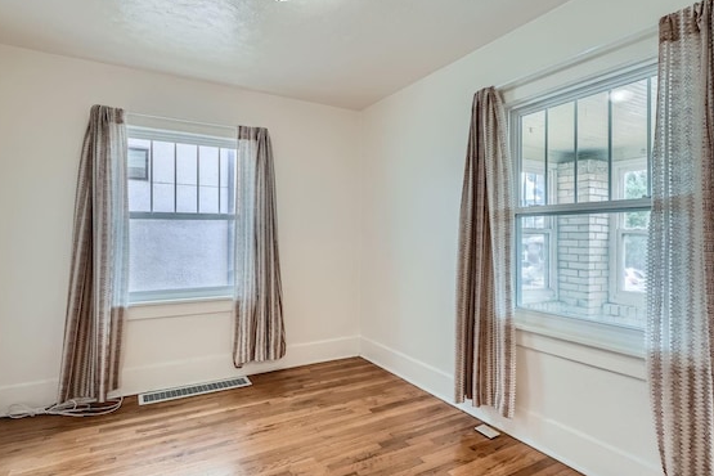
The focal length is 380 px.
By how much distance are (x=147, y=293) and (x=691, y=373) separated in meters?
3.49

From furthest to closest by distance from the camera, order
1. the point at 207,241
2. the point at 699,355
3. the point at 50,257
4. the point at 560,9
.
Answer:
the point at 207,241 → the point at 50,257 → the point at 560,9 → the point at 699,355

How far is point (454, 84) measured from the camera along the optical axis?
114 inches

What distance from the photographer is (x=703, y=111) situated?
160 cm

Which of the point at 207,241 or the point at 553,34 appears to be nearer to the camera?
the point at 553,34

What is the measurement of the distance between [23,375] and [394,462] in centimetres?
267

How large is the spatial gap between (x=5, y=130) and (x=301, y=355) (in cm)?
294

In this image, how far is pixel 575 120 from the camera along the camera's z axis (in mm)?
2304

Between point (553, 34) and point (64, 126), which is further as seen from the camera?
point (64, 126)

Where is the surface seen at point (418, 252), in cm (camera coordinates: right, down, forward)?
(52, 13, 328)

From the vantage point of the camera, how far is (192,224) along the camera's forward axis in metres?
3.33

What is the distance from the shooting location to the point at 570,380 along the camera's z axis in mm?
2178

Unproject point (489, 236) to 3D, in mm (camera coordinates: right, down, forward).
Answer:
(860, -13, 2510)

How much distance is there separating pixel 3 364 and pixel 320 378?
2.32m

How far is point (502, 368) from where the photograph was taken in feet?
7.84

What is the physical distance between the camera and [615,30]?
196 centimetres

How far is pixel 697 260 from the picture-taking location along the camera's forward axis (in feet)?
5.26

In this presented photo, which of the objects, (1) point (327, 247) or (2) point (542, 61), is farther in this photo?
(1) point (327, 247)

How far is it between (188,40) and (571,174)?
8.55 feet

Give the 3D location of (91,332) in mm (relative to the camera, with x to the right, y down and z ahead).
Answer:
(-1964, 699, 2809)

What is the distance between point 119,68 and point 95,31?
1.87ft

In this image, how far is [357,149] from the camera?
4.11m

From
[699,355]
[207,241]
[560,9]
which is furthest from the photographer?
[207,241]
